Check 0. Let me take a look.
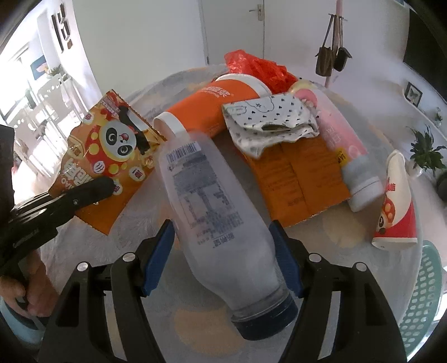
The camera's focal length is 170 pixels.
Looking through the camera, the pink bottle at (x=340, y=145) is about 0.130 meters away.
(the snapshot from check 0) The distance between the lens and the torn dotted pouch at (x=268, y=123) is 0.144 meters.
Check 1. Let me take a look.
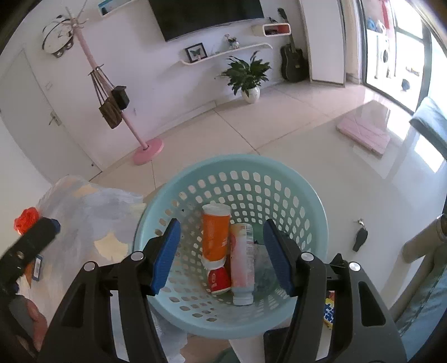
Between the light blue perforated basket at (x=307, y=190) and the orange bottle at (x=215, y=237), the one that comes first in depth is the light blue perforated basket.
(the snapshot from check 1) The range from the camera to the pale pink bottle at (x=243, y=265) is 0.295 meters.
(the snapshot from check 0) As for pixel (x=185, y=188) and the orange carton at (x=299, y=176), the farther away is the orange carton at (x=299, y=176).
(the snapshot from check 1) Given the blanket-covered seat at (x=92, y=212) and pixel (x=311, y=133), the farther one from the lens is pixel (x=311, y=133).
